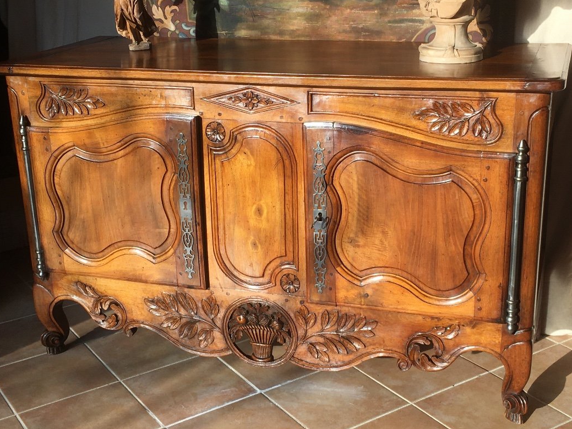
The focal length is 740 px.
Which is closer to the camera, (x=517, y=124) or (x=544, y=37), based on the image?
(x=517, y=124)

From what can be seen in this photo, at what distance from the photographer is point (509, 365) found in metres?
2.04

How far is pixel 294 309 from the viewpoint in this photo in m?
2.17

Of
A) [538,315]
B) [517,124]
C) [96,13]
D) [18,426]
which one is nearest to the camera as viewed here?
[517,124]

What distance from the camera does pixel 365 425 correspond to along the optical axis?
82.9 inches

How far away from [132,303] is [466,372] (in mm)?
1096

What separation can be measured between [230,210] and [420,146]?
582mm

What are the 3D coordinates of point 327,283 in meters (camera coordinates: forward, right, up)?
(2.10, 0.12, -0.20)

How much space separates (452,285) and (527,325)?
9.0 inches

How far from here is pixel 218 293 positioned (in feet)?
7.33

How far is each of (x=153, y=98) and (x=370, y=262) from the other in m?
0.77

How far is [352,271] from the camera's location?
2077 mm

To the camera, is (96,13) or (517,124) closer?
(517,124)

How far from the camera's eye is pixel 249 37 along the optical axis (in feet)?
8.39

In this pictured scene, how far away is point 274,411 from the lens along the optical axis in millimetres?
2190

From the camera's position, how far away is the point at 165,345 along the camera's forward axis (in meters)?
2.59

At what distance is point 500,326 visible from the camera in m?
2.01

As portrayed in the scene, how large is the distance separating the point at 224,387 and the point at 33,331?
844 millimetres

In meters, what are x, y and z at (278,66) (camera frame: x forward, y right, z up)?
(2.02, -0.02, 0.41)

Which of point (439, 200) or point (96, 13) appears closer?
point (439, 200)

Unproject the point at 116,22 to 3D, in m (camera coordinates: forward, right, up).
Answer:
(2.36, -0.54, 0.61)

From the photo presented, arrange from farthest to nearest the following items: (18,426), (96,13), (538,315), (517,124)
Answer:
(96,13)
(538,315)
(18,426)
(517,124)

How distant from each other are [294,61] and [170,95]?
0.36m
